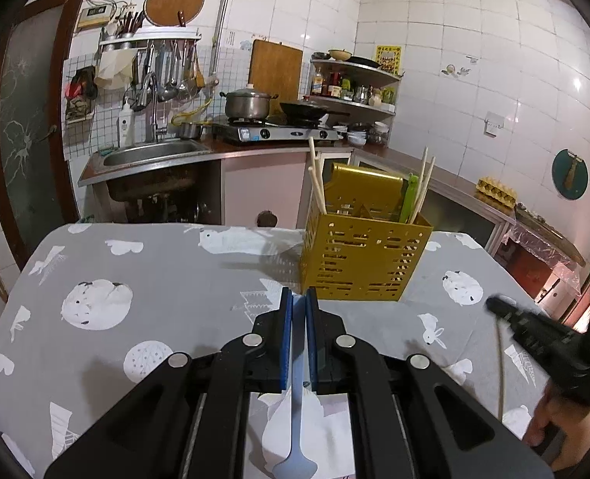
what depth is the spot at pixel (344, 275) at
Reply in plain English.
From the viewpoint of this photo, the spot at pixel (344, 275) is 30.1 cm away.
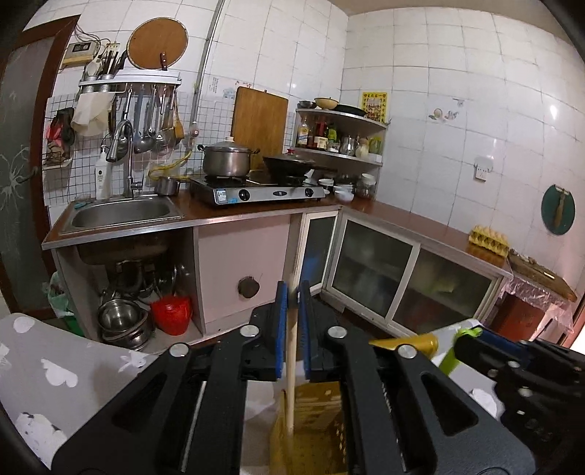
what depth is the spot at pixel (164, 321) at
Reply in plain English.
From the viewpoint of this photo, the spot at pixel (164, 321) is 90.4 cm away.
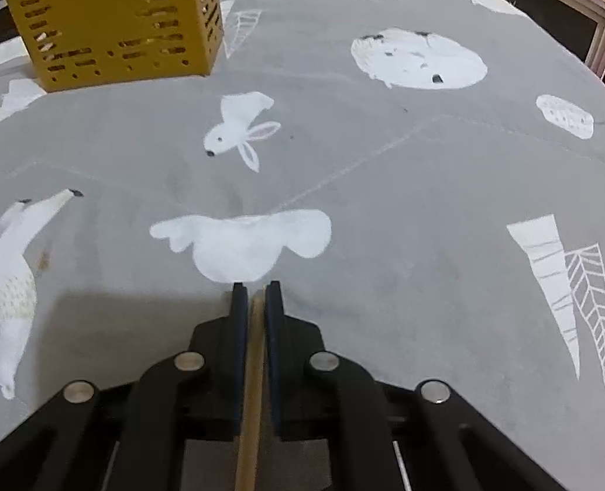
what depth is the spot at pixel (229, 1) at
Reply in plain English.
From the viewpoint of this photo, the spot at pixel (229, 1) is 29.1 cm away.
